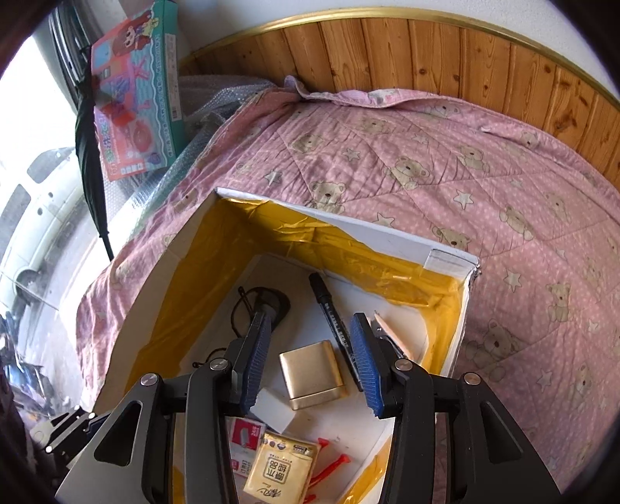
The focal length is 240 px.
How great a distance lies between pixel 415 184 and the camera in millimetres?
291

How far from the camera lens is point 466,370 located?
0.578 feet

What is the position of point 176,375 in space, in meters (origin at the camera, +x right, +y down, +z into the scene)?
(-0.150, 0.136, 0.221)

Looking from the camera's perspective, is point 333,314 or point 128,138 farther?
point 128,138

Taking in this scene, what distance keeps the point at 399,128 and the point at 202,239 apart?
35.7cm

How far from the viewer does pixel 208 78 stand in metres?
0.448

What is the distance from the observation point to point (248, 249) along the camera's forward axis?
0.876 ft

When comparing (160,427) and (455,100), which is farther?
(455,100)

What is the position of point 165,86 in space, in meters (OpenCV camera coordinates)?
(-0.327, -0.393, 0.373)

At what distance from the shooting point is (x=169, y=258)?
0.186 metres

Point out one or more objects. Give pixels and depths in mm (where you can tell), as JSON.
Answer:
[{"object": "gold-toned metal block", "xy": [312, 378], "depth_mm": 173}, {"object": "yellow packet", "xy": [281, 469]}, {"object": "white eraser", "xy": [273, 413], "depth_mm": 185}]

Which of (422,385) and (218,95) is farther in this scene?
(218,95)

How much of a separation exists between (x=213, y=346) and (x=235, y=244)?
0.119 metres

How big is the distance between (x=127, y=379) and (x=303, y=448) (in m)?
0.180

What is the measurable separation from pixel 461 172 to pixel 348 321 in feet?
0.878

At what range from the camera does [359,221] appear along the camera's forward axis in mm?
147

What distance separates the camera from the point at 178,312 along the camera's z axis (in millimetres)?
210

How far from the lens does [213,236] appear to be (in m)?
0.219
